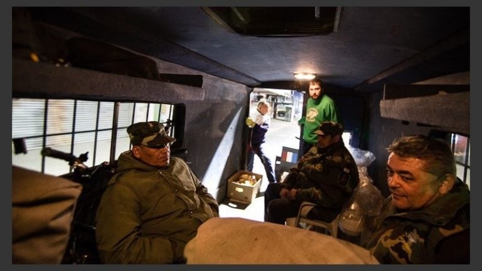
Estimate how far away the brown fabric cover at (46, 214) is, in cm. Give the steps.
Edges: (46, 174), (46, 263)
Actual span ≈ 30.3 cm
Apparent span = 263 - 174 = 89 px
Focal length ≈ 250 px
Distance from the camera = focal length · actual span / apparent span = 250 · 30.3 / 89 = 85.1 cm
